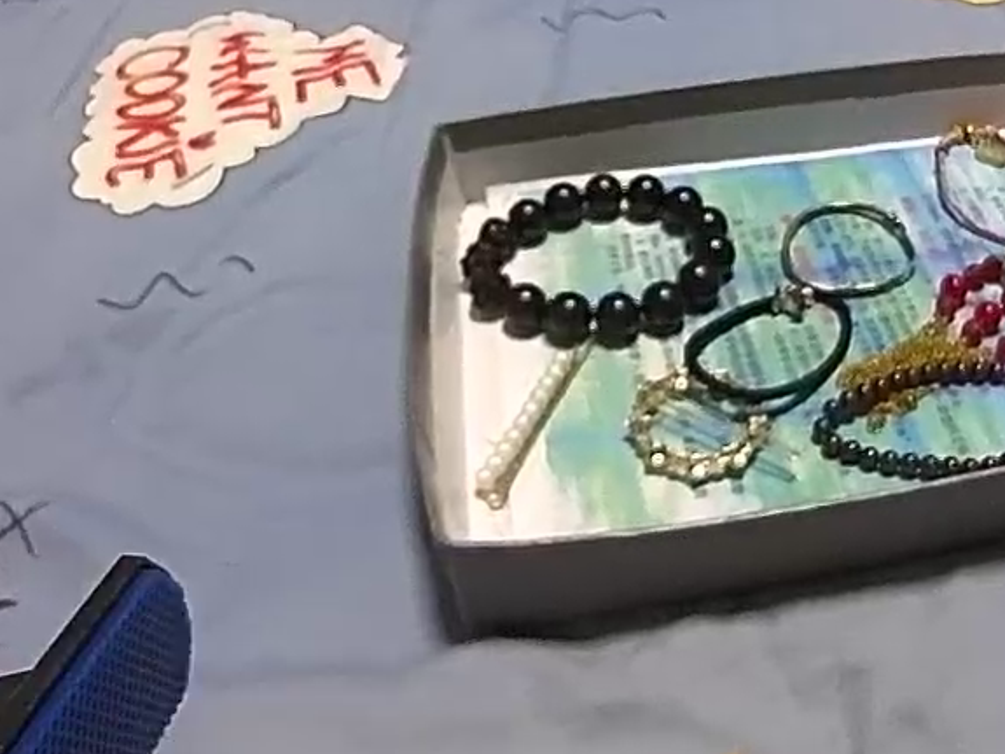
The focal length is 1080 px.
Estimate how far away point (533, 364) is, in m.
0.332
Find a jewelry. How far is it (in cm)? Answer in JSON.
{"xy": [519, 308], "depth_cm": 33.8}
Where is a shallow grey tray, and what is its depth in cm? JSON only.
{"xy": [579, 585], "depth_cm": 24.8}
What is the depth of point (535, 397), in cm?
31.7
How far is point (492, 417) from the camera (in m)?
0.315
